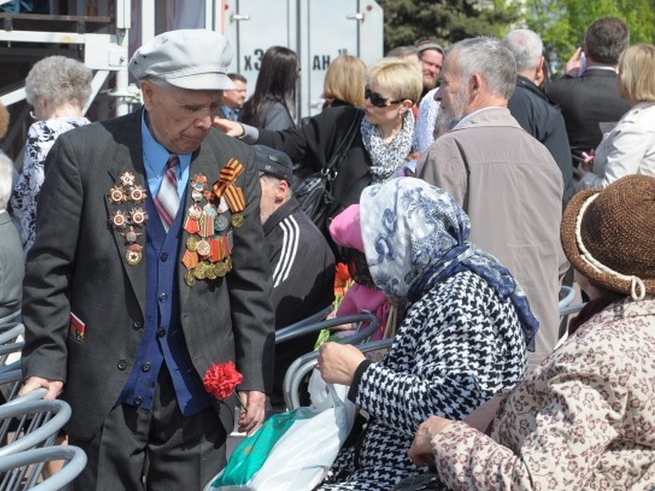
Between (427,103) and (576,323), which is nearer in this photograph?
(576,323)

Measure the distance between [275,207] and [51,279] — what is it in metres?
1.79

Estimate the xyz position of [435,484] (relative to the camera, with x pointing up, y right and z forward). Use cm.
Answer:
(-60, 27, 333)

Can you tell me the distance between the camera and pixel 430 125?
7.51 m

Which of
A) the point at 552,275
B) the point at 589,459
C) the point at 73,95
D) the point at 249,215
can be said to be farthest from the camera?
the point at 73,95

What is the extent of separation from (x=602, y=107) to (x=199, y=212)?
501 centimetres

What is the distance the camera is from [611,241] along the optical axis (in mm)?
3032

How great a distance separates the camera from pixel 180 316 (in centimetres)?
385

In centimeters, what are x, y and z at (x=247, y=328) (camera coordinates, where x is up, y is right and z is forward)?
(-25, -24, 404)

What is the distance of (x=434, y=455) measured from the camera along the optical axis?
3.13 metres

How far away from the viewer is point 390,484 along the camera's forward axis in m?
3.59

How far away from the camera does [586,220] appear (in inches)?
122

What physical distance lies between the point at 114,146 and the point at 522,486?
1.67 metres

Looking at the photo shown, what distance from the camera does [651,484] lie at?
115 inches

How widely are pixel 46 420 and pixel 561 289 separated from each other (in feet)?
10.0

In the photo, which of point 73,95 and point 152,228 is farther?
point 73,95

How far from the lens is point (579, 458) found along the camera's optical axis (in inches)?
110

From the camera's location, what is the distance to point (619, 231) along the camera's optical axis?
3.03 meters

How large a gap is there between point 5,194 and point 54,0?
14.0ft

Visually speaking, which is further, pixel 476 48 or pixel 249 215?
pixel 476 48

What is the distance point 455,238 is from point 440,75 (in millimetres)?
1740

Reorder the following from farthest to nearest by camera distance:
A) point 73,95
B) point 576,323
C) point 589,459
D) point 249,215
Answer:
point 73,95 → point 249,215 → point 576,323 → point 589,459

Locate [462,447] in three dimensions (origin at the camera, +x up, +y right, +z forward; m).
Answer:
(-0.46, 0.31, 3.02)
